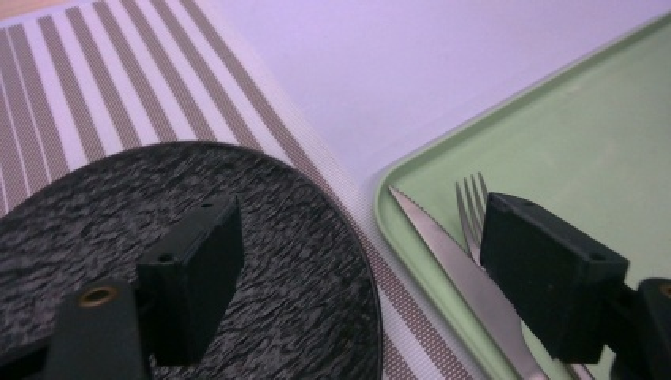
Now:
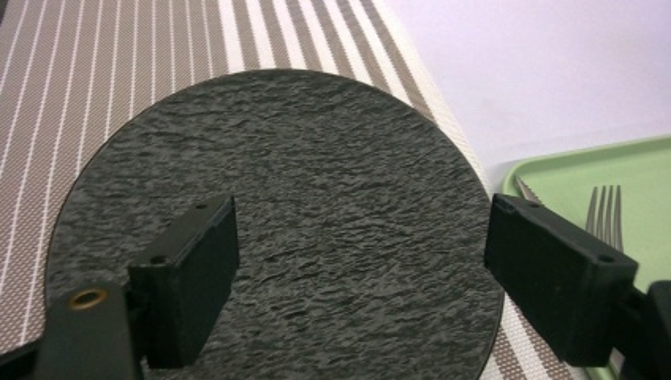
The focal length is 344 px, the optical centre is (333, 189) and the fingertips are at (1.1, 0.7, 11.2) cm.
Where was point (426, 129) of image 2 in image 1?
[280, 171]
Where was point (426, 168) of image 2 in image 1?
[290, 215]
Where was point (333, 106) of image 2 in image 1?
[180, 177]
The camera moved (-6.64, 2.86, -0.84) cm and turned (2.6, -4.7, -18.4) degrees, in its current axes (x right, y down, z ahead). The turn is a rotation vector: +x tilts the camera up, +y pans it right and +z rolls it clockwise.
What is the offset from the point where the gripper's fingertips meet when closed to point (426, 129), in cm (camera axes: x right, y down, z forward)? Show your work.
In image 1: (280, 171)
Lens distortion: small
Without the rotation = (280, 171) rotated by (-2.6, 4.7, 18.4) degrees = (314, 175)
Shift in x = 314 − 426 = -112 px
Pixels from centre = 314 − 333 = -19 px
Depth = (focal length × move right − pixels from centre × move ahead) ÷ shift = (344 × (-6.64) − (-19) × (-0.84)) ÷ (-112) = (-2284.16 − 15.96) ÷ (-112) = -2300.12 ÷ (-112) = 20.5 cm
Right of the camera = (x − centre x) × depth ÷ focal length = (426 − 333) × 20.5 ÷ 344 = 5.5 cm
Down from the camera = (y − centre y) × depth ÷ focal length = (129 − 189) × 20.5 ÷ 344 = -3.6 cm
From the fingertips = (right, down, depth) − fingertips = (5.5, -3.6, 20.5) − (1.1, 0.7, 11.2) = (4.4, -4.3, 9.3) cm
Would closing now pinch that exact spot? no
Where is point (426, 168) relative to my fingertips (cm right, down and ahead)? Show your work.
In image 1: (290, 215)
Lens distortion: small
Without the rotation = (290, 215) rotated by (-2.6, 4.7, 18.4) degrees = (309, 220)
Shift in x = 309 − 426 = -117 px
Pixels from centre = 309 − 333 = -24 px
Depth = (focal length × move right − pixels from centre × move ahead) ÷ shift = (344 × (-6.64) − (-24) × (-0.84)) ÷ (-117) = (-2284.16 − 20.16) ÷ (-117) = -2304.32 ÷ (-117) = 19.7 cm
Right of the camera = (x − centre x) × depth ÷ focal length = (426 − 333) × 19.7 ÷ 344 = 5.3 cm
Down from the camera = (y − centre y) × depth ÷ focal length = (168 − 189) × 19.7 ÷ 344 = -1.2 cm
From the fingertips = (right, down, depth) − fingertips = (5.3, -1.2, 19.7) − (1.1, 0.7, 11.2) = (4.2, -1.9, 8.5) cm
Would closing now pinch that exact spot? no
